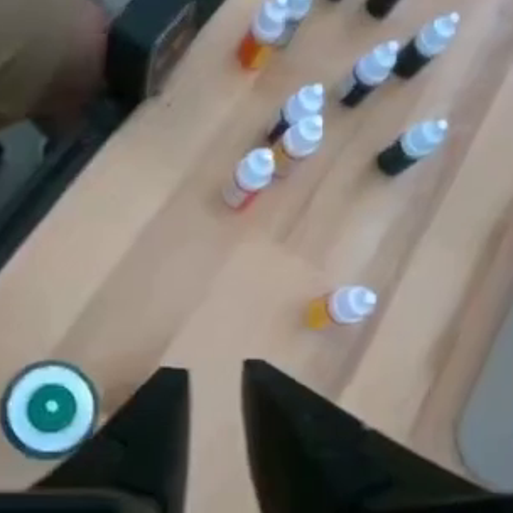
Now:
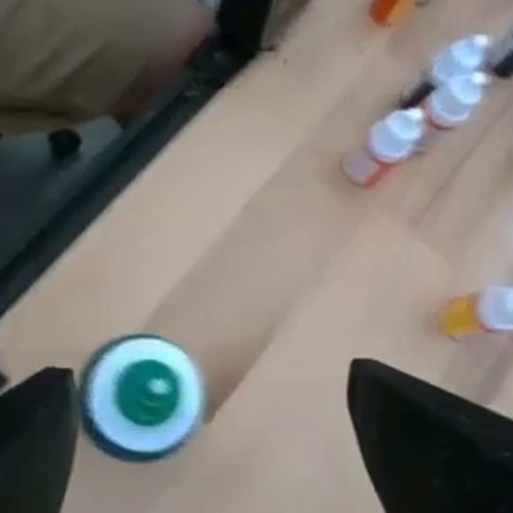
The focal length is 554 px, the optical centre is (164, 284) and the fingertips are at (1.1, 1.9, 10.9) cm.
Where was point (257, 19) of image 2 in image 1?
[137, 75]
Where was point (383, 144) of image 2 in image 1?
[246, 178]
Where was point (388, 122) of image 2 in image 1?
[249, 160]
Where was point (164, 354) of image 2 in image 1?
[63, 378]
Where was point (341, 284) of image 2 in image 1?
[225, 293]
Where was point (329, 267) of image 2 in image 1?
[214, 280]
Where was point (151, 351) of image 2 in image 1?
[52, 377]
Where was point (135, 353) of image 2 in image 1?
[41, 379]
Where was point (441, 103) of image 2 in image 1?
[292, 141]
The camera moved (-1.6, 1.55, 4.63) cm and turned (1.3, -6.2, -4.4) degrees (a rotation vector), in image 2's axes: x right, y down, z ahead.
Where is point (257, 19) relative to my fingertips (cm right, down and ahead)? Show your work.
Match in image 1: (137, 75)
Lens distortion: small
Corrected for the turn = (137, 75) rotated by (-1.3, 6.2, 4.4) degrees = (212, 90)
Disparity in y = 90 - 19 = 71 px
Pixels from centre = 90 - 284 = -194 px
Depth = (focal length * move down - pixels from centre * move ahead) / disparity = (554 * 1.55 - (-194) * 4.63) / 71 = (858.7 - (-898.22)) / 71 = 1756.92 / 71 = 24.7 cm
Right of the camera = (x - centre x) * depth / focal length = (257 - 164) * 24.7 / 554 = 4.1 cm
Down from the camera = (y - centre y) * depth / focal length = (19 - 284) * 24.7 / 554 = -11.8 cm
Offset = (right, down, depth) - fingertips = (4.1, -11.8, 24.7) - (1.1, 1.9, 10.9) = (3.0, -13.7, 13.8) cm
Between the fingers? no
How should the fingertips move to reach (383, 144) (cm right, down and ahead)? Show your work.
Match in image 1: (246, 178)
Lens distortion: small
Corrected for the turn = (246, 178) rotated by (-1.3, 6.2, 4.4) degrees = (316, 198)
Disparity in x = 316 - 383 = -67 px
Pixels from centre = 316 - 164 = 152 px
Depth = (focal length * move right - pixels from centre * move ahead) / disparity = (554 * (-1.6) - 152 * 4.63) / (-67) = (-886.4 - 703.76) / (-67) = -1590.16 / (-67) = 23.7 cm
Right of the camera = (x - centre x) * depth / focal length = (383 - 164) * 23.7 / 554 = 9.4 cm
Down from the camera = (y - centre y) * depth / focal length = (144 - 284) * 23.7 / 554 = -6.0 cm
Offset = (right, down, depth) - fingertips = (9.4, -6.0, 23.7) - (1.1, 1.9, 10.9) = (8.3, -7.9, 12.8) cm
Between the fingers? no
